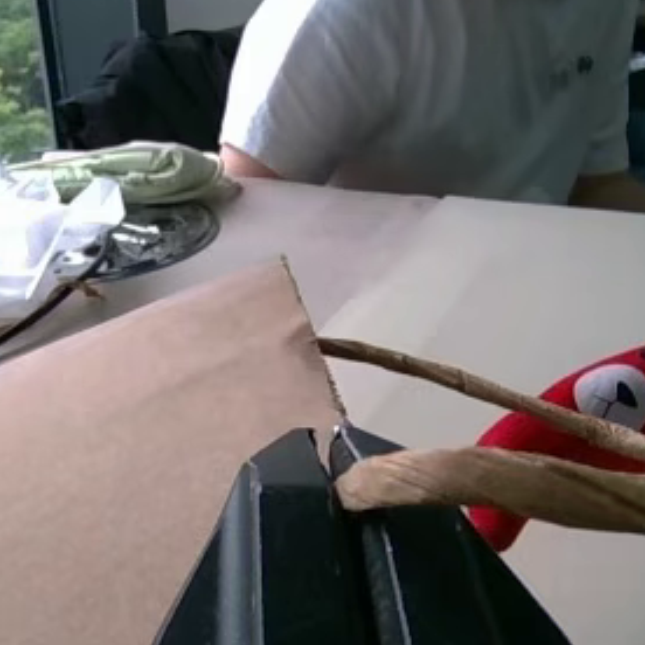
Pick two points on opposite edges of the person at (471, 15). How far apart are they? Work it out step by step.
Actual size ≈ 37.0 cm
Edges: (263, 0), (634, 28)
Size in the image = √((634 − 263)² + (28 − 0)²) = 372 px
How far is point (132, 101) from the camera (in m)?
0.939
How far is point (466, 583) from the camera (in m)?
0.066
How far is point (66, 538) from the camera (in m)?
0.142
